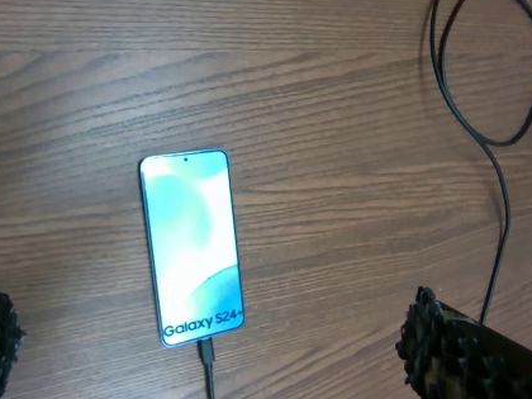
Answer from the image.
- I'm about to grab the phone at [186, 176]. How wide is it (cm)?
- Probably around 7.4 centimetres.
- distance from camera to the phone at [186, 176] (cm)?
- Somewhere near 33.8 centimetres.
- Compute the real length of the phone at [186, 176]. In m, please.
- Roughly 0.157 metres at its longest.
